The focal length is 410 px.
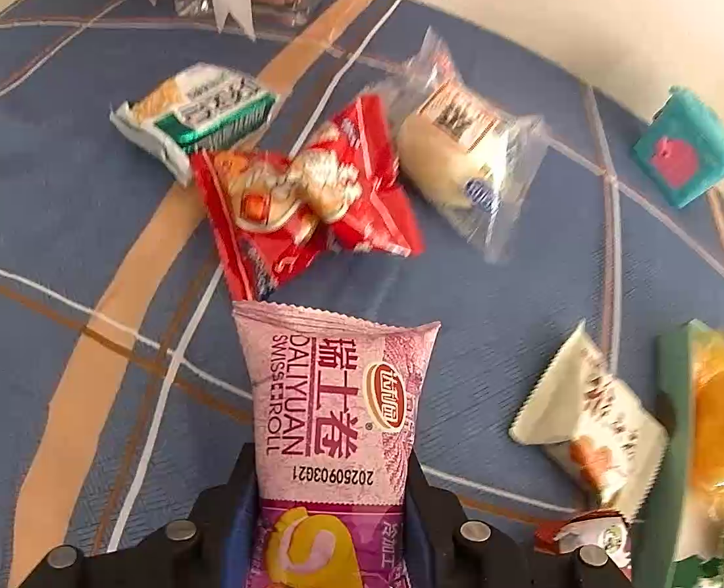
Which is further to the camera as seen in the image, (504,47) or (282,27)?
(504,47)

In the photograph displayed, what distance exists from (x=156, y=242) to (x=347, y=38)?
0.685 ft

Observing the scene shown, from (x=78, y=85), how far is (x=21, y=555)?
0.271 metres

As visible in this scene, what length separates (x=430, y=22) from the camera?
0.299 meters

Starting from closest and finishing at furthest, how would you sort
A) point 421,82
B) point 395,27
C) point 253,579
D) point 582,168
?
point 253,579 → point 421,82 → point 582,168 → point 395,27

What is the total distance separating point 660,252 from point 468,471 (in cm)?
22.6

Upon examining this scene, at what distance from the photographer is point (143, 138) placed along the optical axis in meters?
0.159

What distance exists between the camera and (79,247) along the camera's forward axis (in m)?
0.149

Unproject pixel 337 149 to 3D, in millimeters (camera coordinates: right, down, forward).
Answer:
(-8, -55, 145)

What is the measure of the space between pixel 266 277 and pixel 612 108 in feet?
1.278

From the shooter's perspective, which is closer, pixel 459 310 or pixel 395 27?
pixel 459 310

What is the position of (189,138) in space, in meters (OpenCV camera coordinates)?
(-0.073, -0.070, 0.156)

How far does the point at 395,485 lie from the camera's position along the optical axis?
3.63 inches

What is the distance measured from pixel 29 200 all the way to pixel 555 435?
277mm

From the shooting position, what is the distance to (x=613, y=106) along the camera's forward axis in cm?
32.7

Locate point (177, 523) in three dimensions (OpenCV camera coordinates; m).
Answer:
(-0.038, 0.048, 0.069)

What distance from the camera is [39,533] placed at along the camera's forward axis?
9.6cm

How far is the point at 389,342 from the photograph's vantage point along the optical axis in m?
0.110

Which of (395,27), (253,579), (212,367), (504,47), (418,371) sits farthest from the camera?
(504,47)

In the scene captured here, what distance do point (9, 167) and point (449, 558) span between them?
0.887 feet

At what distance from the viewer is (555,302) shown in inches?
7.63

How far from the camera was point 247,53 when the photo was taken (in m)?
0.227
